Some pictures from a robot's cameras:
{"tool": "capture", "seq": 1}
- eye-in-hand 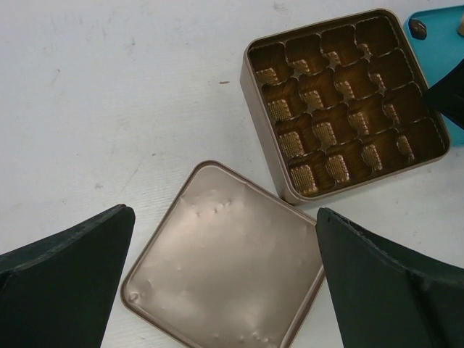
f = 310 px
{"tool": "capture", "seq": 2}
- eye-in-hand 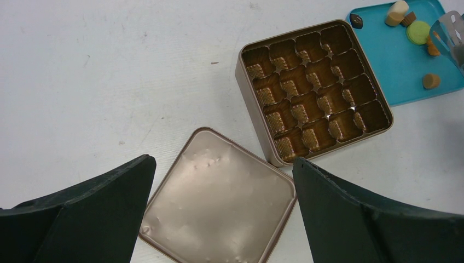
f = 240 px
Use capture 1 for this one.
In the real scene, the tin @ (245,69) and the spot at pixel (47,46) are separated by 24.9 cm, point to point.
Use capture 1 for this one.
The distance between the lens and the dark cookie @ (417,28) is 40.4 cm.
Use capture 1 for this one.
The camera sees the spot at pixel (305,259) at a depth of 35.0 cm.
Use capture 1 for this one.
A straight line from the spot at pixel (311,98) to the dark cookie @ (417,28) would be 18.2 cm long.
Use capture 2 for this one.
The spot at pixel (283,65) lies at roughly 36.8 cm from the camera.
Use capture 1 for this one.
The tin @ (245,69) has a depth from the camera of 35.4 cm.
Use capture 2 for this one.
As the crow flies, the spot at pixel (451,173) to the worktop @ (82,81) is 61.5 cm.
